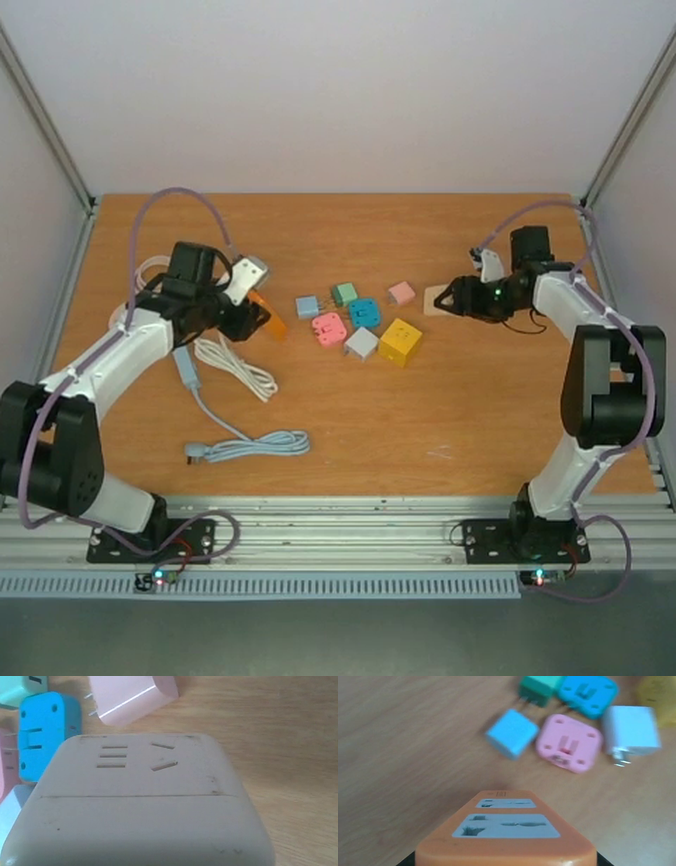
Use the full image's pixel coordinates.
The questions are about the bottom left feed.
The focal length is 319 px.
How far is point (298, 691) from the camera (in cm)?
15.0
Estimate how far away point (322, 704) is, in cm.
14.4
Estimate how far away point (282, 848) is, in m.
0.153
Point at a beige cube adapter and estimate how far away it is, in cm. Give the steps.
Pixel: (137, 817)
Opposite edges: (1, 852), (274, 852)
Size in pixels = 274 − 1 = 273 px
Real size ≈ 5.6 cm
Distance from the camera = focal length × real size ÷ size in pixels = 319 × 5.6 ÷ 273 = 6.5 cm
